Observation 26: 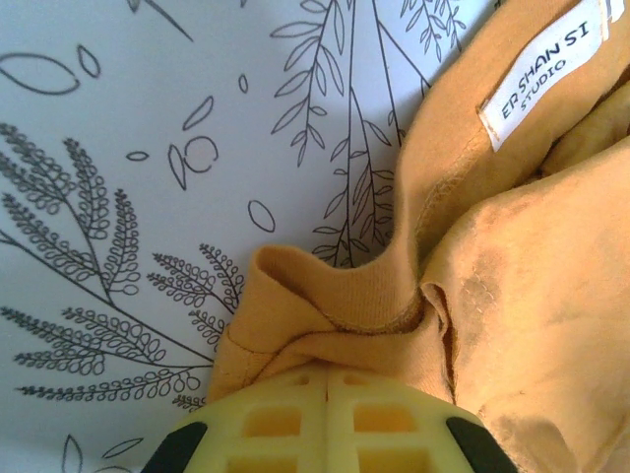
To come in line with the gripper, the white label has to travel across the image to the left.
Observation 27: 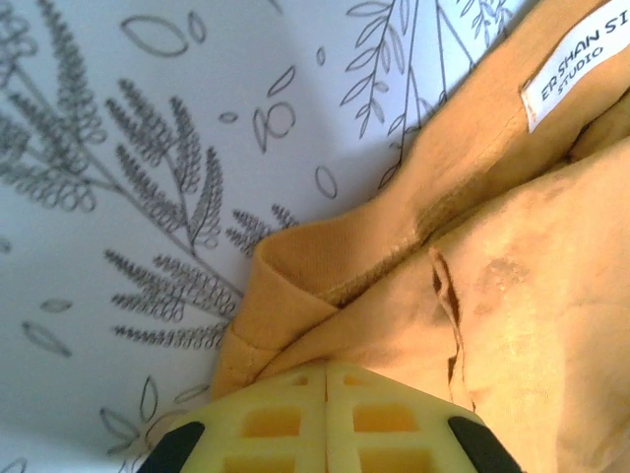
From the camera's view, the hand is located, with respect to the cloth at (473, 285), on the left.
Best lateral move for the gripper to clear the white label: left.
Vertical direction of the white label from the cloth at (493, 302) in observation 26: up
